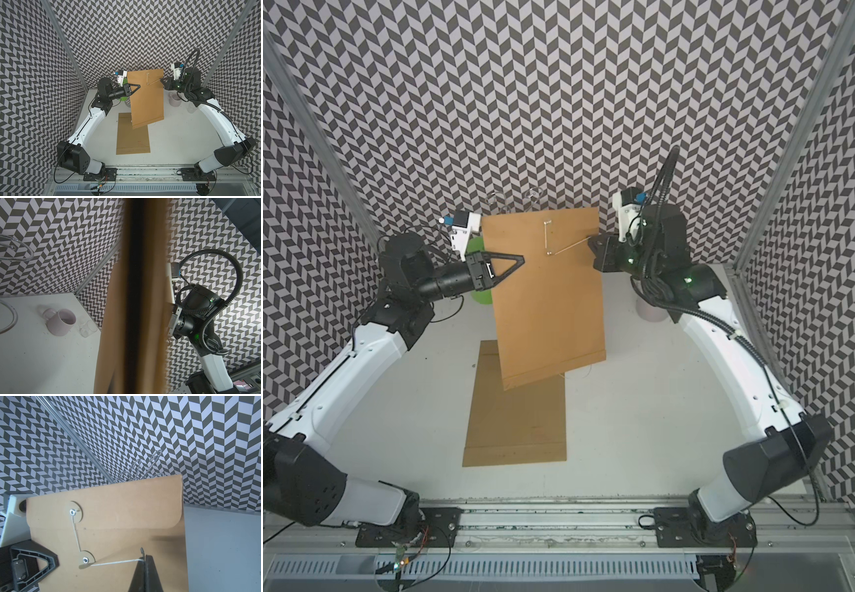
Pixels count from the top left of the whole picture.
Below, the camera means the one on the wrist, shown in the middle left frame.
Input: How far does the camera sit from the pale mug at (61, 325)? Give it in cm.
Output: 48.5
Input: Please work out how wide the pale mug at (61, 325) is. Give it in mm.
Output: 131
